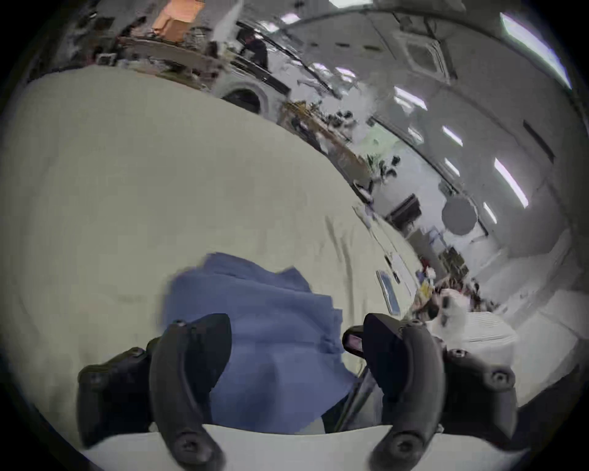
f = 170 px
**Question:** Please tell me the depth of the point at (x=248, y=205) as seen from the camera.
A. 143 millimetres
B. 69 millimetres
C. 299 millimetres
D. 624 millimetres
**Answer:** C

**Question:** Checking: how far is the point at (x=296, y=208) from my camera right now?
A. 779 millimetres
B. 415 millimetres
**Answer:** B

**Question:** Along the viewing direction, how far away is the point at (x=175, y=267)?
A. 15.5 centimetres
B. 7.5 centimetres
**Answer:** A

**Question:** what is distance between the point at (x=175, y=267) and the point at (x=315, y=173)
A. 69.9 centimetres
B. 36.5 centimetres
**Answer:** A

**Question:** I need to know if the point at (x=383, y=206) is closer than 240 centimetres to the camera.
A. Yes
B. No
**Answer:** B

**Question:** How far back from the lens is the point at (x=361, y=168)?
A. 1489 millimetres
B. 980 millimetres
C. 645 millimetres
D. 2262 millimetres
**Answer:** D

